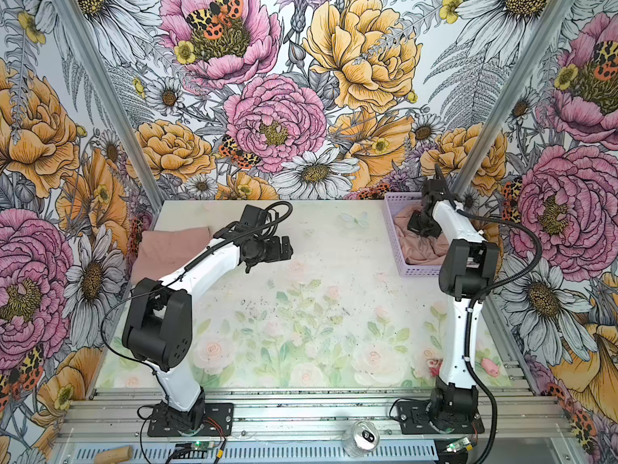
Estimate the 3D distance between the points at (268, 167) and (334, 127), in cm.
28.5
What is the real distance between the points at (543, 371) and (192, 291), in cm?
94.5
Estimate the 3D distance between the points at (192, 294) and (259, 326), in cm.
44.6
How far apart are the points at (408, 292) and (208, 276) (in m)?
0.69
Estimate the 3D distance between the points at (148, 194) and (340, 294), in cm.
82.6
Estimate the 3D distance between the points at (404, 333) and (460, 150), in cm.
68.1
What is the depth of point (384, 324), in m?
0.92
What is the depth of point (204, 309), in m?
0.95
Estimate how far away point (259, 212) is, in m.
0.74
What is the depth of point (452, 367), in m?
0.67
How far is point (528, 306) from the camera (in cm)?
88.4
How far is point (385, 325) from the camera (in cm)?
90.9
